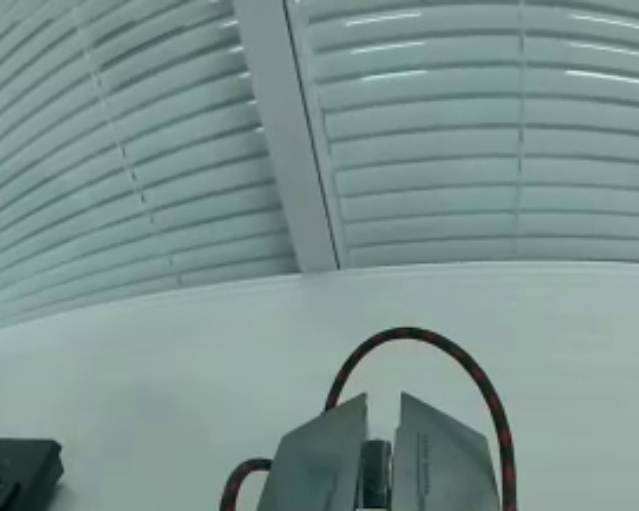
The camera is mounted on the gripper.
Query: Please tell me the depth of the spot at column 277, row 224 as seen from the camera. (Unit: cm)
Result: 50.0 cm.
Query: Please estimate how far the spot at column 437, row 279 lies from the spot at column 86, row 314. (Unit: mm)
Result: 540 mm.
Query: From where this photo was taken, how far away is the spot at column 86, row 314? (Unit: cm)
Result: 54.2 cm.
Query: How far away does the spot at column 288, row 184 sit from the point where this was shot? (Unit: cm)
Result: 45.7 cm.
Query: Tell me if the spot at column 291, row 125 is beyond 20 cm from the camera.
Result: Yes.
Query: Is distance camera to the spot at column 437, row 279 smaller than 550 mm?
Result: Yes.
